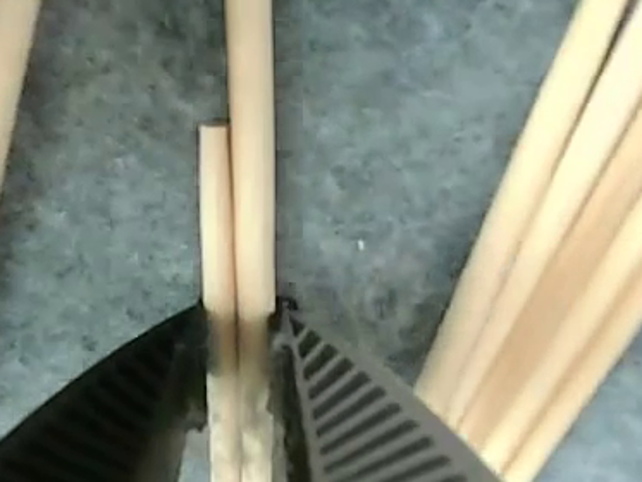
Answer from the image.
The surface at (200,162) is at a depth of 11 cm.
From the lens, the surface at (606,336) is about 13 cm away.
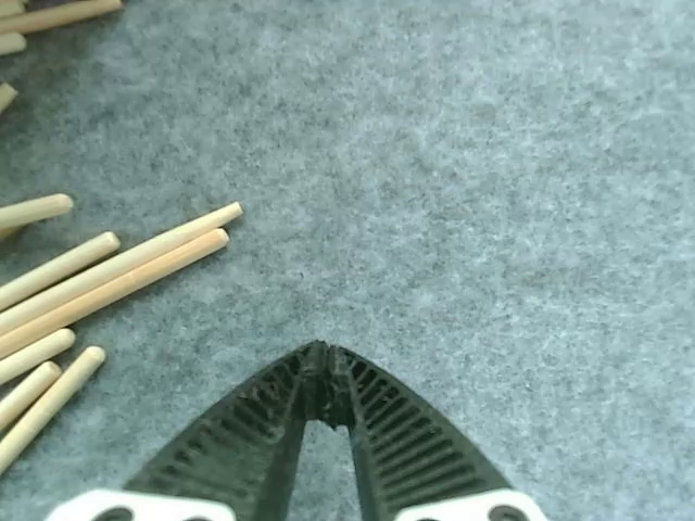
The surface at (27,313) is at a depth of 13 cm.
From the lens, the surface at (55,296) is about 13 cm away.
